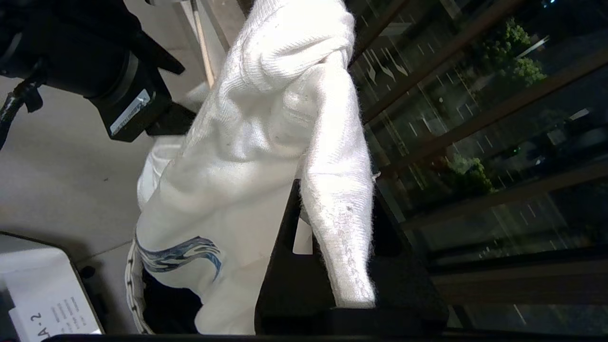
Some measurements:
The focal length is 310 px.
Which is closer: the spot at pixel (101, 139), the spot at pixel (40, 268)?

The spot at pixel (40, 268)

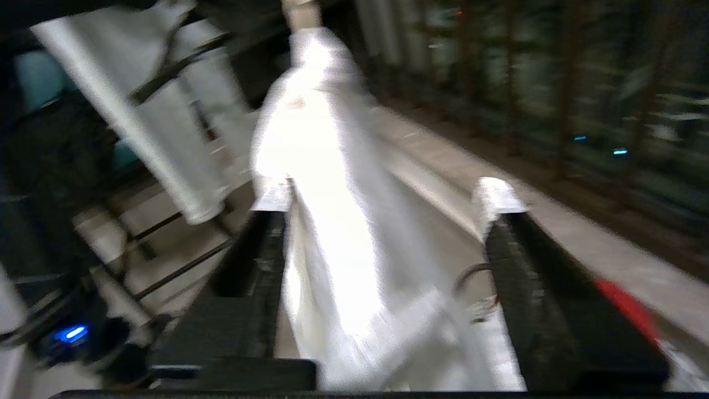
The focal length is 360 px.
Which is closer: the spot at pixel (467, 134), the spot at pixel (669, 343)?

The spot at pixel (669, 343)

